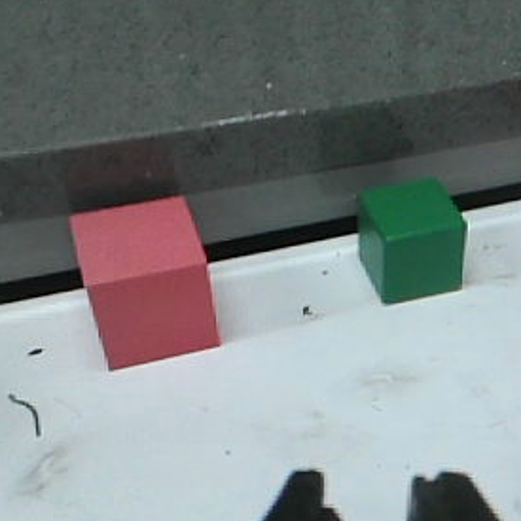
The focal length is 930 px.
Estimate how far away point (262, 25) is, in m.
0.576
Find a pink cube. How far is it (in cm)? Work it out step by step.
Pixel: (141, 252)
Endpoints: (129, 205), (165, 357)
Size in the image = √((165 - 129)² + (357 - 205)²) = 156 px
Real size ≈ 8.2 cm
Distance from the camera = focal length × real size / size in the image = 930 × 8.2 / 156 = 48.9 cm
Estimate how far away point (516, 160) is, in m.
0.581
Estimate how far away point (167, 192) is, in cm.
51.2
